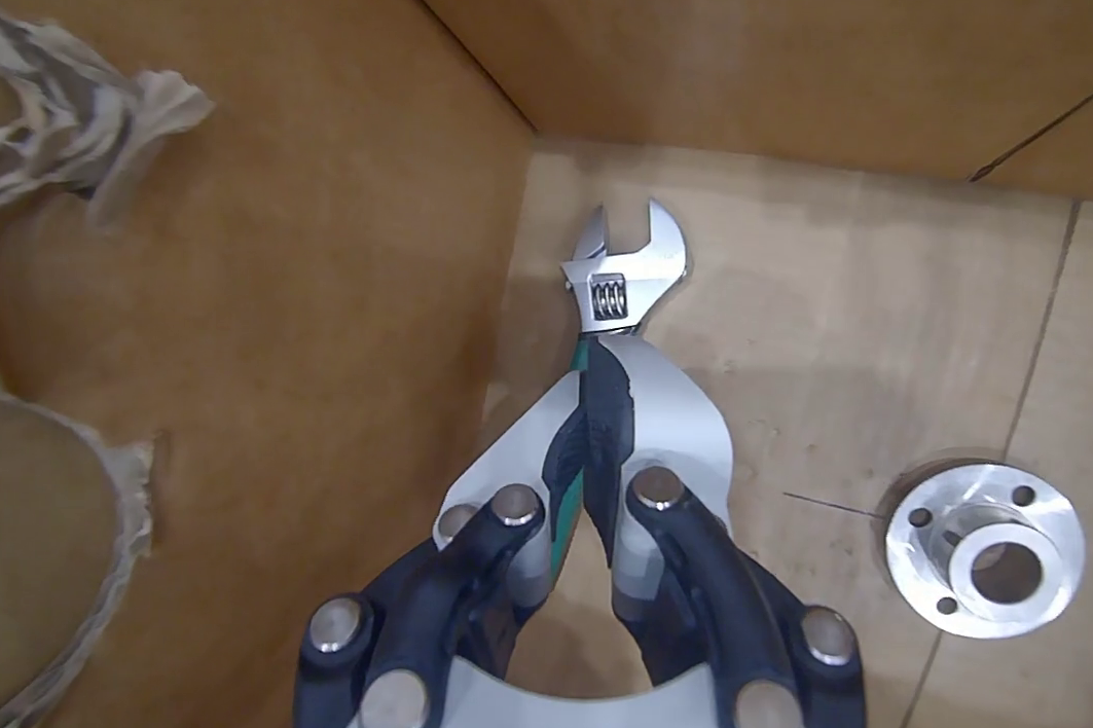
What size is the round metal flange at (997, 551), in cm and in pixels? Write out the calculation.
Real size: about 5.6 cm
Opposite edges: (885, 551), (1084, 551)
Size in the image = 1084 - 885 = 199 px
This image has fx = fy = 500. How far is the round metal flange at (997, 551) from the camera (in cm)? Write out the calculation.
Depth = focal length * real size / size in the image = 500 * 5.6 / 199 = 14.1 cm
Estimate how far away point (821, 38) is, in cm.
9.2
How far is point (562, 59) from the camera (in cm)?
12.0
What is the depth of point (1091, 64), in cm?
7.9
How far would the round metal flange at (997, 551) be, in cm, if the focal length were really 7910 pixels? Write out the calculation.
Depth = focal length * real size / size in the image = 7910 * 5.6 / 199 = 222.6 cm
